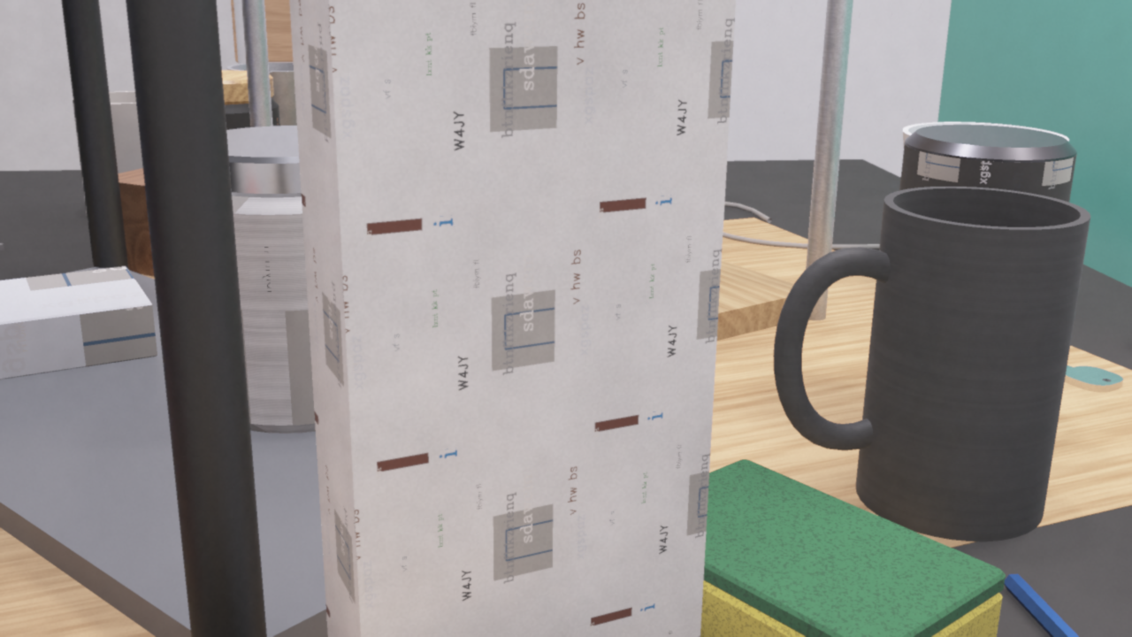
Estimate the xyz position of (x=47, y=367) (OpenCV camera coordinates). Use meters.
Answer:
(-0.228, 0.022, 0.508)

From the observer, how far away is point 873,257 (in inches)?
15.46

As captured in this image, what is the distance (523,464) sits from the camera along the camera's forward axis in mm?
265

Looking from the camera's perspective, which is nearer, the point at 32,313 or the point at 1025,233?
the point at 1025,233

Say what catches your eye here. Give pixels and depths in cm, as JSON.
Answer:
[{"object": "key", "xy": [1093, 379], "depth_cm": 53.9}]

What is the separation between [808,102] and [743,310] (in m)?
2.517

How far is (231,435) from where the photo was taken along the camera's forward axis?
28.3 cm

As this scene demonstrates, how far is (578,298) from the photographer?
0.259 m

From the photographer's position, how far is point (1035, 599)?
35.4 centimetres

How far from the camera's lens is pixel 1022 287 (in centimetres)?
36.9

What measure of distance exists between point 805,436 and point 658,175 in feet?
0.601

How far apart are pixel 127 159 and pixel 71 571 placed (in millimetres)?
502

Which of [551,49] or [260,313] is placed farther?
[260,313]

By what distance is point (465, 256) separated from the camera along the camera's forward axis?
0.244m

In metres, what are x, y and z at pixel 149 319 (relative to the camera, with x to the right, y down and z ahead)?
(-0.189, 0.001, 0.523)

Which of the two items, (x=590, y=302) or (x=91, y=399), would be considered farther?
(x=91, y=399)

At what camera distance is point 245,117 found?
73.1 cm

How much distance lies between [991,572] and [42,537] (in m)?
0.295
